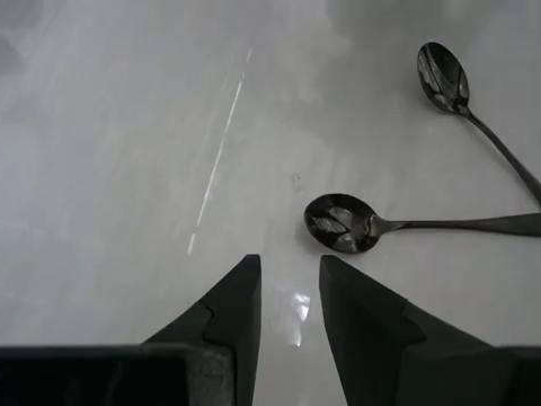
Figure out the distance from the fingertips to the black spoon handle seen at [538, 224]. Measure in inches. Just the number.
8.7
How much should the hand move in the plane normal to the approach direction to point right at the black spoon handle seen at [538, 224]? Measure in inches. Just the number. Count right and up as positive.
6.9, -1.5
